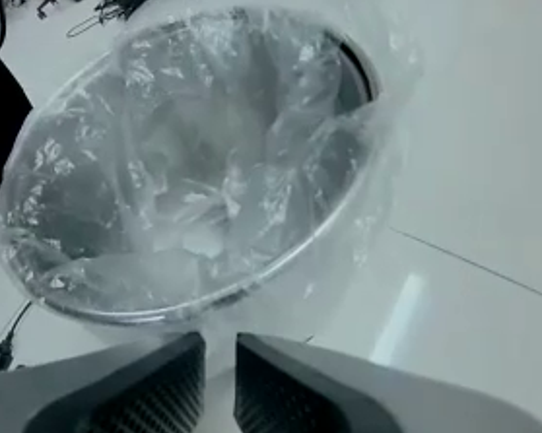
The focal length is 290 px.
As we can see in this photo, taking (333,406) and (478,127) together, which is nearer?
(333,406)

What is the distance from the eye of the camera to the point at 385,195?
0.434 meters

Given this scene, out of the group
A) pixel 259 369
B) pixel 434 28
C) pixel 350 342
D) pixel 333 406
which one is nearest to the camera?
pixel 333 406

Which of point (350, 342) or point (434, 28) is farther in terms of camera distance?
point (434, 28)

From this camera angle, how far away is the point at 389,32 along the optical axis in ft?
2.119

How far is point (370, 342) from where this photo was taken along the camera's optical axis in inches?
14.07

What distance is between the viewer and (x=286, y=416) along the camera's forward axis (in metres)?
0.079

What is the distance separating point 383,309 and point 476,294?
130mm

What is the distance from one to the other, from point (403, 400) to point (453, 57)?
75.7 cm

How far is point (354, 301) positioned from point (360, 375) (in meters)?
0.325

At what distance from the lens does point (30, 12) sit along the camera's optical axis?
1895 millimetres

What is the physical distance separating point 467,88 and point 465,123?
108 millimetres

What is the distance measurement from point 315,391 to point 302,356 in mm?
20

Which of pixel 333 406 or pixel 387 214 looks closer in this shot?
pixel 333 406

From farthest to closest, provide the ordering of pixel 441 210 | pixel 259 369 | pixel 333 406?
pixel 441 210 > pixel 259 369 > pixel 333 406

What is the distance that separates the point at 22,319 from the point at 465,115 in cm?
91.6

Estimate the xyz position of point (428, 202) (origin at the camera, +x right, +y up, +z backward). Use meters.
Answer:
(0.239, 0.018, -0.429)

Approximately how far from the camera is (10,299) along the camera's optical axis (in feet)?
1.443

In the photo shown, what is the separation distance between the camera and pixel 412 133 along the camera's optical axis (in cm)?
49.2

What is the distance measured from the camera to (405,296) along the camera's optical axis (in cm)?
37.6

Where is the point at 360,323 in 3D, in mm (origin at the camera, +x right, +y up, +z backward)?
(117, -137, -370)

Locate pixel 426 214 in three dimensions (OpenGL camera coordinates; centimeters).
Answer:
(23.1, 0.0, -42.1)

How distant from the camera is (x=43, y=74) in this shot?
36.68 inches
